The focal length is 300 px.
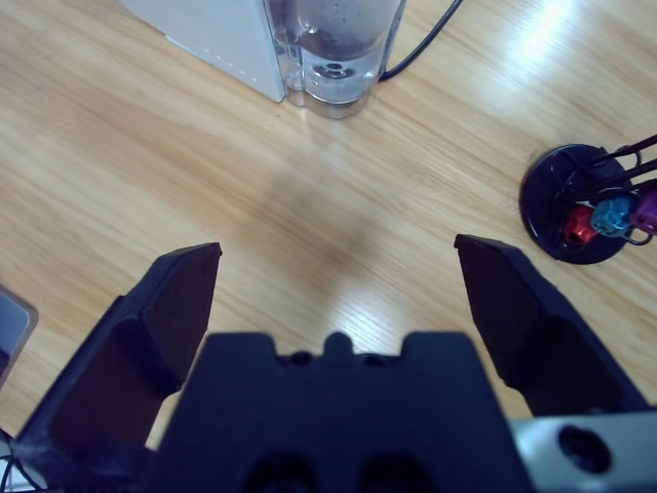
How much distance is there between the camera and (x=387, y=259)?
0.900 ft

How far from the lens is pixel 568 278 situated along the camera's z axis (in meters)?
0.279

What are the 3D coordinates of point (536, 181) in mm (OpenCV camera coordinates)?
(180, -72, 274)

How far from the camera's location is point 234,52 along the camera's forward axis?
0.772ft

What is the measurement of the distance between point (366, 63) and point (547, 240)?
21.4cm

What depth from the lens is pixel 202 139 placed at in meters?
0.274

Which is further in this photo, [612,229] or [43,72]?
[43,72]

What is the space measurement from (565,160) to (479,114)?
0.286 feet

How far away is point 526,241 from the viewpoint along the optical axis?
11.00 inches

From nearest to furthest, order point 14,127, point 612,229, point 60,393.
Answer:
1. point 60,393
2. point 612,229
3. point 14,127

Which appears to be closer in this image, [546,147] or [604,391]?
[604,391]

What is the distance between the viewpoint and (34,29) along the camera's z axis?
0.274 metres

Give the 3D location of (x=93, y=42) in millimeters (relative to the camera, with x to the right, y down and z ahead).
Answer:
(-228, -204, 275)

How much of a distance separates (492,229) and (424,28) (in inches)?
7.90

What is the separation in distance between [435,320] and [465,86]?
22.0cm

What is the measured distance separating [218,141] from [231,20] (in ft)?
0.324

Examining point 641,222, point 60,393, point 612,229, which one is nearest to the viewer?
point 60,393

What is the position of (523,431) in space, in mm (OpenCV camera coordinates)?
(29, 27, 47)

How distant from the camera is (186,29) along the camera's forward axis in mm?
243

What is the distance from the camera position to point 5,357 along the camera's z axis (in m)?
0.247

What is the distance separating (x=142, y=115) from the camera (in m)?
0.273

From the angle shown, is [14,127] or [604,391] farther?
[14,127]

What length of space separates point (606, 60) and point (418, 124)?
0.206m
